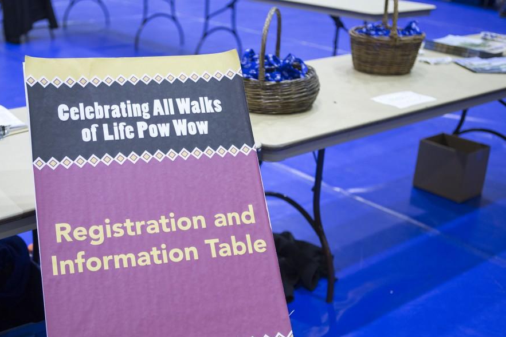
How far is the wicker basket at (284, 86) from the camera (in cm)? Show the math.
Endpoints: (276, 7), (276, 115)
Physical size ≈ 34.2 cm
Apparent size = 115 − 7 = 108 px
Focal length ≈ 580 px
Depth = focal length × physical size / apparent size = 580 × 34.2 / 108 = 183.7 cm
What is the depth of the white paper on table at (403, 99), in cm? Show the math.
Endpoints: (371, 98), (436, 99)
Physical size ≈ 23.2 cm
Apparent size = √((436 − 371)² + (99 − 98)²) = 65 px
Depth = focal length × physical size / apparent size = 580 × 23.2 / 65 = 207.0 cm
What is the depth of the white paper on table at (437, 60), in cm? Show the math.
Endpoints: (418, 61), (452, 60)
Physical size ≈ 15.7 cm
Apparent size = √((452 − 418)² + (61 − 60)²) = 34 px
Depth = focal length × physical size / apparent size = 580 × 15.7 / 34 = 267.8 cm
